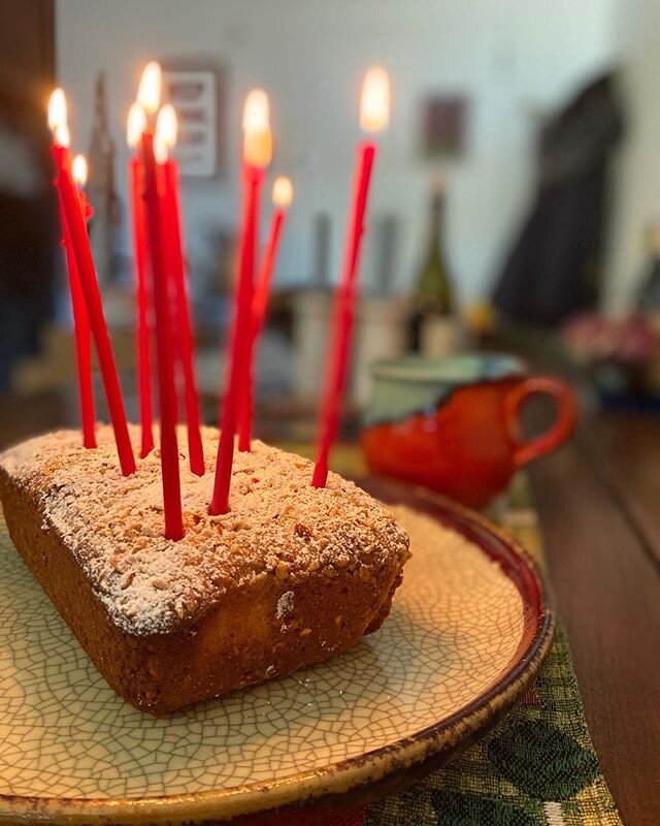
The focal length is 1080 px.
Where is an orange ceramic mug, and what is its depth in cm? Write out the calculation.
Location: (459, 422)
Edges: (364, 429), (574, 418)
Apparent size = √((574 − 364)² + (429 − 418)²) = 210 px
Actual size ≈ 13.5 cm
Distance = focal length × actual size / apparent size = 1080 × 13.5 / 210 = 69.4 cm
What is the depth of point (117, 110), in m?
0.621
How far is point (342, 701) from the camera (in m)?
0.476
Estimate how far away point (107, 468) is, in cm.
52.9
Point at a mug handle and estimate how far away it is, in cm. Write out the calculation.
Location: (554, 431)
Edges: (521, 467), (554, 379)
Apparent size = √((554 − 521)² + (467 − 379)²) = 94 px
Actual size ≈ 6.2 cm
Distance = focal length × actual size / apparent size = 1080 × 6.2 / 94 = 71.2 cm
